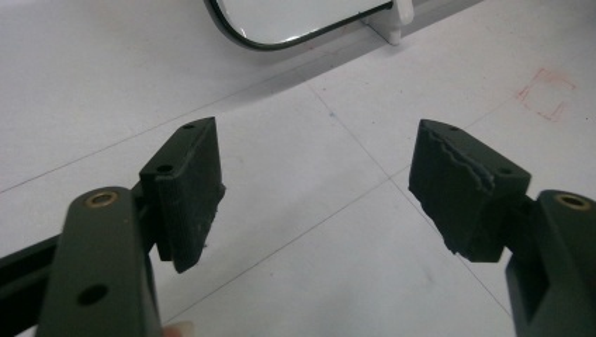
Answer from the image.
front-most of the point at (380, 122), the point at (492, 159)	The point at (492, 159)
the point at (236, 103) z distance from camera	0.179 meters
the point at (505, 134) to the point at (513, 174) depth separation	0.109 meters
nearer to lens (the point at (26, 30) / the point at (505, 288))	The point at (505, 288)
